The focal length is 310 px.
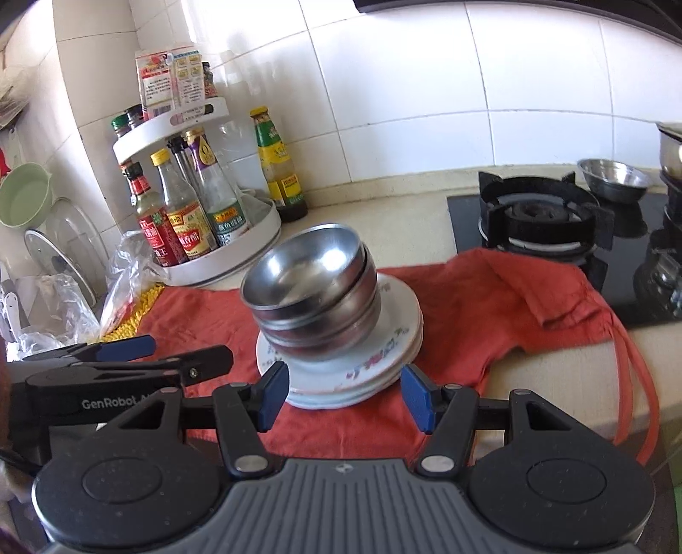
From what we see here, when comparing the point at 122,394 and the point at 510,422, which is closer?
the point at 510,422

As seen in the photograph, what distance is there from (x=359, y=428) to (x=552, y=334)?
20.8 centimetres

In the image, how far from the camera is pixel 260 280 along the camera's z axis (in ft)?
0.932

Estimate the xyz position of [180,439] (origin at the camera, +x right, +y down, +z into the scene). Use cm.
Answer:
(-3.8, 3.4, 6.2)

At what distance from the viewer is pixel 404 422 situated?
24.8cm

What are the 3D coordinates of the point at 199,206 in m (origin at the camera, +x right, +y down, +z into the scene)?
(-0.250, -0.156, 0.505)

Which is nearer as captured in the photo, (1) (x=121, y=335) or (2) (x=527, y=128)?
(1) (x=121, y=335)

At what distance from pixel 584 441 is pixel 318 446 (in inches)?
9.30

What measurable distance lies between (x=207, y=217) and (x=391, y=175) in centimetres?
39.8

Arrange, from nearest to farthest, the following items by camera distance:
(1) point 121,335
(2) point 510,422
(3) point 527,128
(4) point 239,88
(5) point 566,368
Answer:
(2) point 510,422 → (5) point 566,368 → (1) point 121,335 → (3) point 527,128 → (4) point 239,88

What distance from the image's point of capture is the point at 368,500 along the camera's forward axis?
0.047 metres

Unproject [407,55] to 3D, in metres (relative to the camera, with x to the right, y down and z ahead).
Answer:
(0.131, -0.482, 0.498)

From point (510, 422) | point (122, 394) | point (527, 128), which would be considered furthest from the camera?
point (527, 128)

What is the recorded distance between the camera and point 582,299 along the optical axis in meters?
0.267

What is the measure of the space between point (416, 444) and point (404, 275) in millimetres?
235

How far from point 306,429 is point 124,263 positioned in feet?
1.626

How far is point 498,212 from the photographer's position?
366 mm

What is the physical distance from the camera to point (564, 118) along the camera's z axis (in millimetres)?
483

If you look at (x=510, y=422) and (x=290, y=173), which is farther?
(x=290, y=173)

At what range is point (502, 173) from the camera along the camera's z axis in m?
0.585

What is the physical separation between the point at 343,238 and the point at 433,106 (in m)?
0.472

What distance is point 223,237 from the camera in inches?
21.25

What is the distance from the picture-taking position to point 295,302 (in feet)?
0.761
